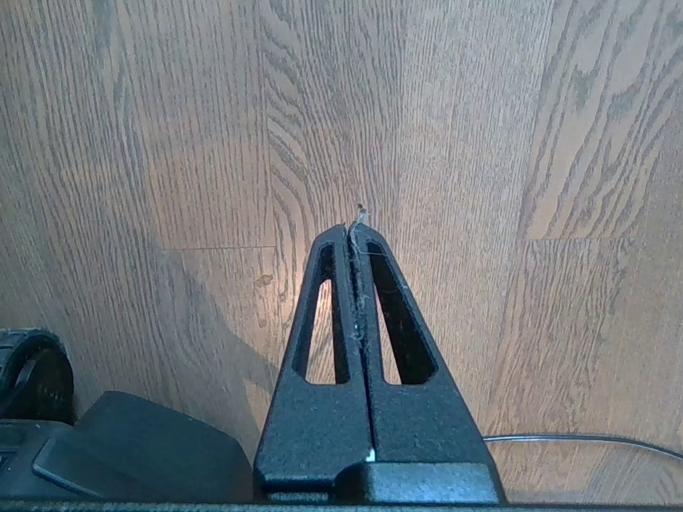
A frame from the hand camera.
**How far is pixel (64, 215) from me, looking through this camera? Roughly is fine. Use a full sentence.**
Pixel (64, 215) sits 0.45m from the camera.

**Which is nearer to us in this shot, pixel (121, 139) or pixel (110, 346)? Use a full sentence.**
When pixel (121, 139) and pixel (110, 346) are compared by distance to the camera, the closer is pixel (121, 139).

**Quick one: pixel (44, 118) or pixel (617, 246), which is farther out from the camera? Use a full sentence.**
Comparing how far pixel (617, 246) and pixel (44, 118) are from the camera, the farther is pixel (617, 246).

**Identify the one closer to the camera: pixel (591, 280) or pixel (659, 420). Use a full sentence.**
In this photo, of pixel (591, 280) and pixel (659, 420), the one closer to the camera is pixel (591, 280).

